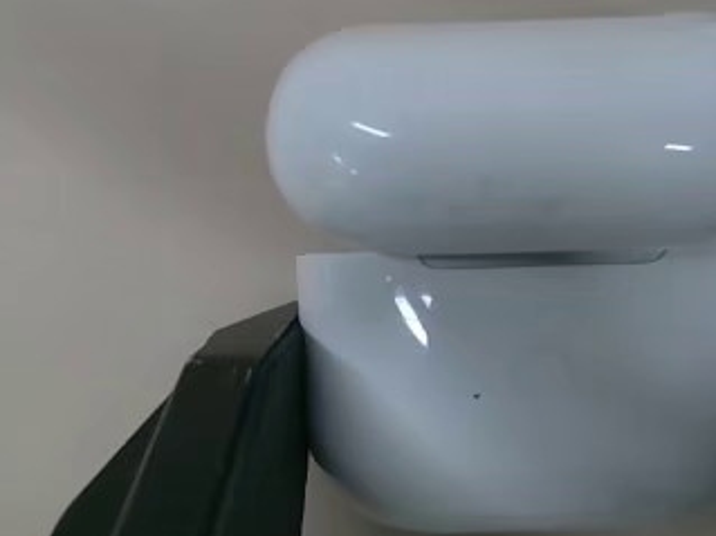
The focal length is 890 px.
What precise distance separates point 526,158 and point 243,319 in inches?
1.46

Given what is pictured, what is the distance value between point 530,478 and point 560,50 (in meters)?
0.040

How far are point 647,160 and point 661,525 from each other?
41 millimetres

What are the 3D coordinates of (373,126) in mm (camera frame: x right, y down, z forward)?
(1, -12, 74)

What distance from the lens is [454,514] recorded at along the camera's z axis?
8.5 centimetres

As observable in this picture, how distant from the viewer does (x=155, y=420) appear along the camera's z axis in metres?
0.074

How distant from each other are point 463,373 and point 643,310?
18mm

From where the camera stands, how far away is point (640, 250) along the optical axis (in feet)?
0.260

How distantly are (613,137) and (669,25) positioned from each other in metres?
0.015

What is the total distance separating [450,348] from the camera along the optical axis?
85mm

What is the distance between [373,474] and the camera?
0.087m

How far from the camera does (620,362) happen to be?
0.082 m

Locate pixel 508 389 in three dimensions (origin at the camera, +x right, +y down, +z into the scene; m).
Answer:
(0.015, 0.012, 0.084)

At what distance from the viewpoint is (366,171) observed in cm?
7.4

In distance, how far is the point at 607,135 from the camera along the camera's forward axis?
0.071m

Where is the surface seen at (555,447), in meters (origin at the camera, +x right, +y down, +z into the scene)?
(0.019, 0.017, 0.083)

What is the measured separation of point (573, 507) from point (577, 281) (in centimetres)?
2.2

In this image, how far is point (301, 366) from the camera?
3.54 inches
